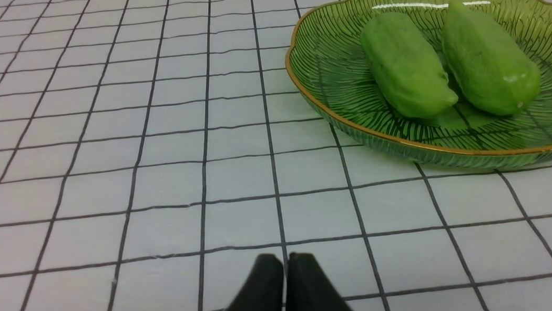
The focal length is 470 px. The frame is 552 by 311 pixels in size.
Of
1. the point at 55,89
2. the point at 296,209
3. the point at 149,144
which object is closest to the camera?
the point at 296,209

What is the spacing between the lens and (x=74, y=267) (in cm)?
27.1

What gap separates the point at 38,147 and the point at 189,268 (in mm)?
165

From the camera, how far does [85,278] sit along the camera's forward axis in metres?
0.265

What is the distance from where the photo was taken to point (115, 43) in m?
0.460

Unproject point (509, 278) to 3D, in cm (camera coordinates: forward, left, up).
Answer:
(25.5, -12.5, -6.6)

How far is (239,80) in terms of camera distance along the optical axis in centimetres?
40.7

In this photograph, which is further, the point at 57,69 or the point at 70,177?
the point at 57,69

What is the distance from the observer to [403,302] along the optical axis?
24.7 centimetres

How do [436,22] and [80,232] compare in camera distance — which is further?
[436,22]

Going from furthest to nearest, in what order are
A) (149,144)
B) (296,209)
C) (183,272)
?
1. (149,144)
2. (296,209)
3. (183,272)

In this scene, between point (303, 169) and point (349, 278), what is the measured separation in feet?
0.294

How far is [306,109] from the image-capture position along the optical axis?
0.374 metres

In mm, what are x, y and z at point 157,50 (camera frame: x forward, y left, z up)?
(447, 111, 98)

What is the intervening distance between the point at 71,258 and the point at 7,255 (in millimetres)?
39

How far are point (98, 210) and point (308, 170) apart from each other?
13.9 centimetres

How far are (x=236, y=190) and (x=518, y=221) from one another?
17.3 cm

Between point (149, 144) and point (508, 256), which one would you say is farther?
point (149, 144)

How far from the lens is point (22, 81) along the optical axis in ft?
1.364

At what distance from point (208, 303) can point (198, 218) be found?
0.061 meters

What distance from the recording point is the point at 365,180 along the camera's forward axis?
1.028 feet

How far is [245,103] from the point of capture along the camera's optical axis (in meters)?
0.383

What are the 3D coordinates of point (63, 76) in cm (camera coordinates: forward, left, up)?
(42.1, 18.7, 6.9)
